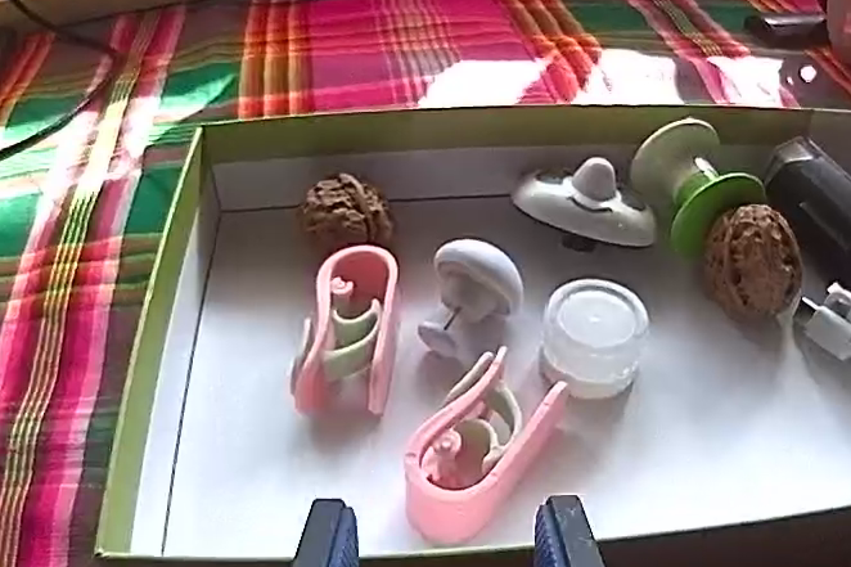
Prompt: With col = 1 - int(2 * x / width), which index would the shallow white tray near x=170, y=336 get, column 1 or column 0?
Response: column 1

Prompt: Swinging the camera to the left, is the white jar lost from view later or earlier than the middle of the current shot?
Response: earlier

Prompt: Which side edge, right or left, could the white jar reach with the shorter sideways trip?
Response: right

